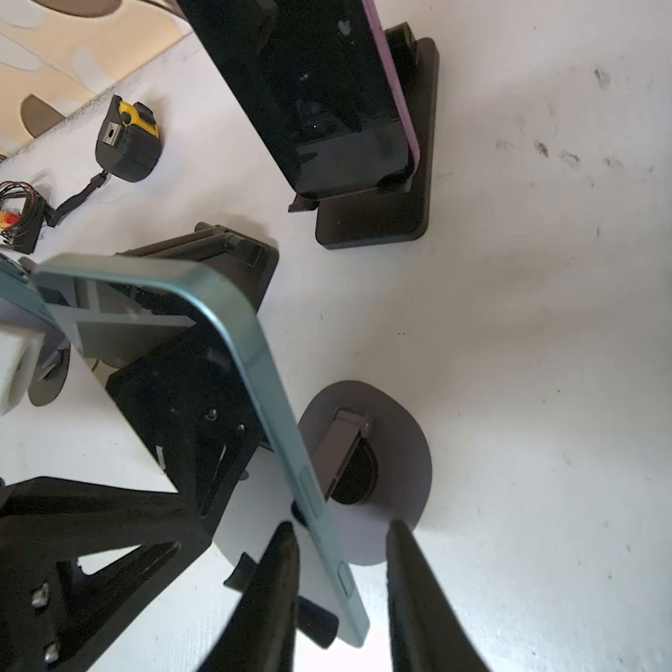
- need to line up on the phone @ <301, 57>, how much each way
- Left by 1.4 cm, up by 10.9 cm
- How much do the fingers need to go left or right to get in line with the grey round-based stand @ <386, 477>?
- Right by 2.4 cm
- How far away does the phone @ <301, 57> sit from the point where this was shot?
- 14.7 cm
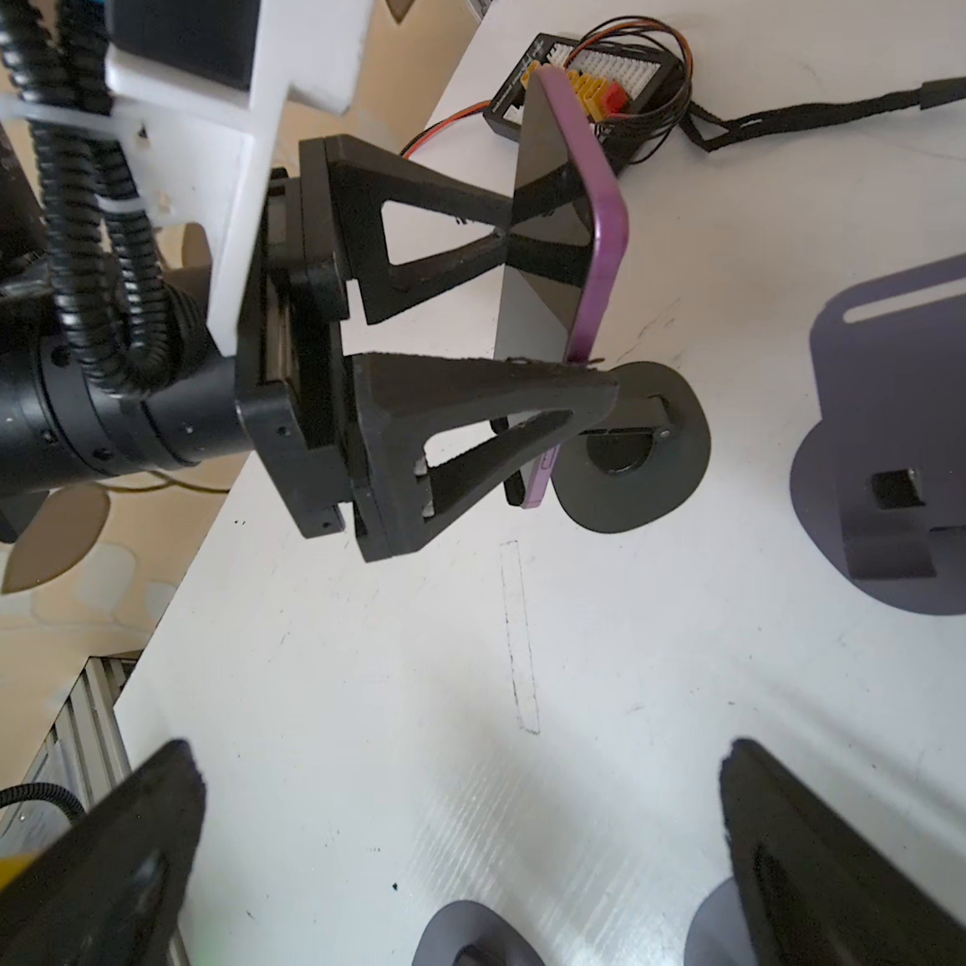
- need to line up on the purple phone @ <571, 222>, how much each way
- Right by 3.2 cm, up by 7.0 cm
- How far away does the purple phone @ <571, 222> sit from the point where this was shot?
- 15.1 cm
